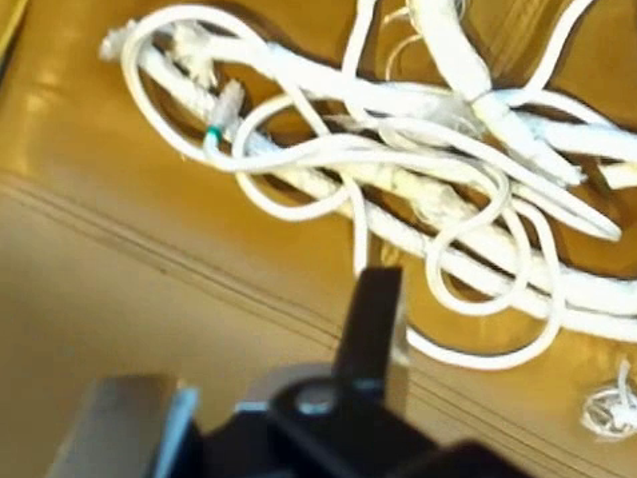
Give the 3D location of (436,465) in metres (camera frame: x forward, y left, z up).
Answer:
(0.099, -0.012, -0.023)

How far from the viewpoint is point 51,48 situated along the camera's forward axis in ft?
1.639

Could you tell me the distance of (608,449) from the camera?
0.520 m

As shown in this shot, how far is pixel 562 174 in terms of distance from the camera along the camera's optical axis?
45.9 centimetres

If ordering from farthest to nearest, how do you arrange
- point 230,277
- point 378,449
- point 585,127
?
point 230,277 > point 585,127 > point 378,449

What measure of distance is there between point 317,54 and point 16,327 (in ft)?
0.607

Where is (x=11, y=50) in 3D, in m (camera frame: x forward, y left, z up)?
(0.508, 0.146, 0.093)

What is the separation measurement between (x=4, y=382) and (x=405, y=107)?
0.701ft

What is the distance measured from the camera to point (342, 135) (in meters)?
0.488

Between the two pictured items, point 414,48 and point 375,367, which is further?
point 414,48

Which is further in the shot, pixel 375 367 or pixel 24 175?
pixel 24 175

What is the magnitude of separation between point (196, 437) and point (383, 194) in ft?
1.304

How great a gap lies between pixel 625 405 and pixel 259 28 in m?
0.271

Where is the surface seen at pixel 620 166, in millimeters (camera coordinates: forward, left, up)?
(462, -147, 35)

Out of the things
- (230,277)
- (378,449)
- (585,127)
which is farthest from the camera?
(230,277)

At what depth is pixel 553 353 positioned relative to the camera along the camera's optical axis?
0.515 m

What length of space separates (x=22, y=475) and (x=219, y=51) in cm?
20.4

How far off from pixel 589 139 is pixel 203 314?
214 mm

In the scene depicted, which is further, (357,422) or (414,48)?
(414,48)

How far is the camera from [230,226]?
52.3cm

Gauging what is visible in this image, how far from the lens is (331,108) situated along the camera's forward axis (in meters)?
0.490

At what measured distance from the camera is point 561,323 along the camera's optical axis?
494 millimetres

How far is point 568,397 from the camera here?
52.0cm
